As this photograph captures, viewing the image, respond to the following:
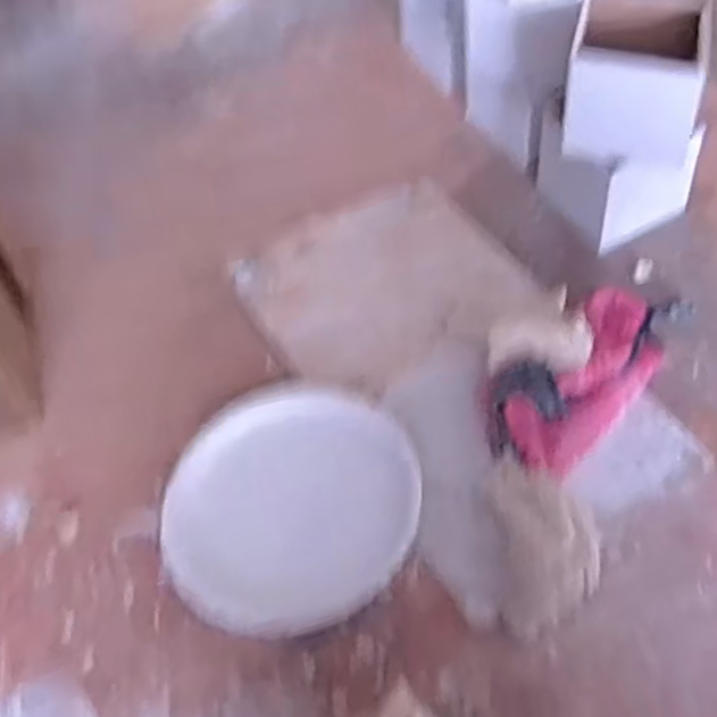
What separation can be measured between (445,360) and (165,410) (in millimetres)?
235

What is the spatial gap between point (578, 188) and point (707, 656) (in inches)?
16.01

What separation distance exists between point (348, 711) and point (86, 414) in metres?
0.316

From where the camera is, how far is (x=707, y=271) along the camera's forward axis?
0.790m

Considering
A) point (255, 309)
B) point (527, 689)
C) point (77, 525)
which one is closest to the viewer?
point (527, 689)

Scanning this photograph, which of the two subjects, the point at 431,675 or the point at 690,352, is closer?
the point at 431,675

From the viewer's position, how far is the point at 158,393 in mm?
767

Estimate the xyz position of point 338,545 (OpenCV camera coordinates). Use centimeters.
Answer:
(-0.8, 12.3, 63.0)

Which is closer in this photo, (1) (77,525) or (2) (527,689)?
(2) (527,689)

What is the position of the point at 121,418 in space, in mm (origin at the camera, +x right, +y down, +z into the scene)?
(-185, 41, 751)

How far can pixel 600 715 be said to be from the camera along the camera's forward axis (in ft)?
1.916

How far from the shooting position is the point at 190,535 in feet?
2.044

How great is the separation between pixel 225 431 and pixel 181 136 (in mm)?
439

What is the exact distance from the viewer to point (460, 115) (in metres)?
0.953

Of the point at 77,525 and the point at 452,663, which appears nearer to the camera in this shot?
the point at 452,663

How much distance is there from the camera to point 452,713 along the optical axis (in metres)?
0.597

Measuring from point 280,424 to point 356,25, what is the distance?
0.630 meters

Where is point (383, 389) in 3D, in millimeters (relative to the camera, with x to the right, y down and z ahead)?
(26, 21, 737)

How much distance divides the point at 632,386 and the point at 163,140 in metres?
0.569

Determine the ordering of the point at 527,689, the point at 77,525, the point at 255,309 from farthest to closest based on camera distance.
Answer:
the point at 255,309, the point at 77,525, the point at 527,689

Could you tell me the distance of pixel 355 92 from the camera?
0.992 meters

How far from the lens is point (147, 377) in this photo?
77.3 cm

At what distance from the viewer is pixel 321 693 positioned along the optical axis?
616 millimetres
